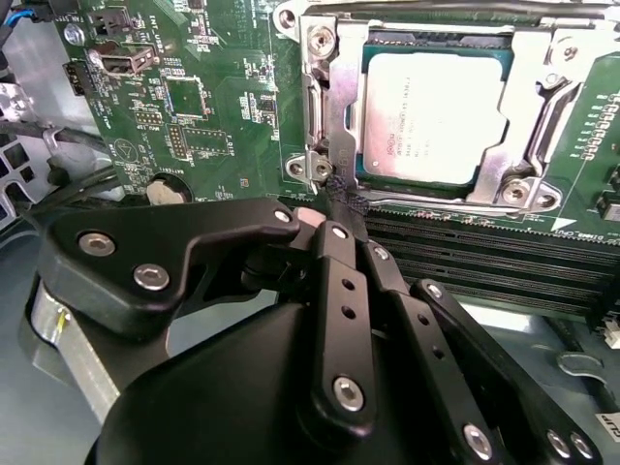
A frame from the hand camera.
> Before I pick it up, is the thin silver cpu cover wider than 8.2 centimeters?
no
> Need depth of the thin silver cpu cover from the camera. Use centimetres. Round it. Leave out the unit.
12
